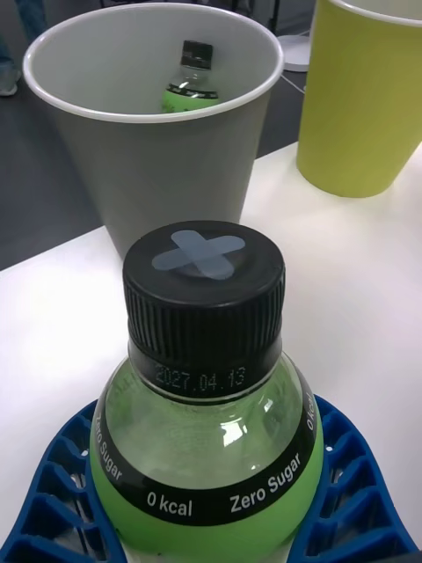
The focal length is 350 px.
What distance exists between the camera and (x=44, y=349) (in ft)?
1.226

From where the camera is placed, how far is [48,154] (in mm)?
1722

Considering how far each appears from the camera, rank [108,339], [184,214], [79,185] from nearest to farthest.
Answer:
1. [184,214]
2. [108,339]
3. [79,185]

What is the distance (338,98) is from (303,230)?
0.537 ft

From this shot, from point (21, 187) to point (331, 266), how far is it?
1.582 metres

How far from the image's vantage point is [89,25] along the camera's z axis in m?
0.321

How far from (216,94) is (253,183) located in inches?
7.34

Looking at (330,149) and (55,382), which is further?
(330,149)

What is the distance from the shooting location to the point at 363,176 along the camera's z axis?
0.478 m

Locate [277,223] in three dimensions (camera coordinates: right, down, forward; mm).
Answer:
(95, -84, 484)

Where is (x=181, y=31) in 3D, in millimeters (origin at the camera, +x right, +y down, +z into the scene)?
(-28, -256, 348)

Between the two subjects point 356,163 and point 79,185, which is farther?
point 79,185

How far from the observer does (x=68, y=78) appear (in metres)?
0.322

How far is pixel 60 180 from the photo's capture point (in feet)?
5.292

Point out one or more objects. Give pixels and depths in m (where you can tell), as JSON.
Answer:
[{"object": "green bin", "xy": [370, 106], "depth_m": 0.393}, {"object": "held bottle", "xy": [207, 440]}, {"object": "gray bin", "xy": [149, 159], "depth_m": 0.256}]

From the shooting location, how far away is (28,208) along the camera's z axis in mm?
1503

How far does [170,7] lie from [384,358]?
1.374 feet

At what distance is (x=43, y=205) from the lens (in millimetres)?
1515
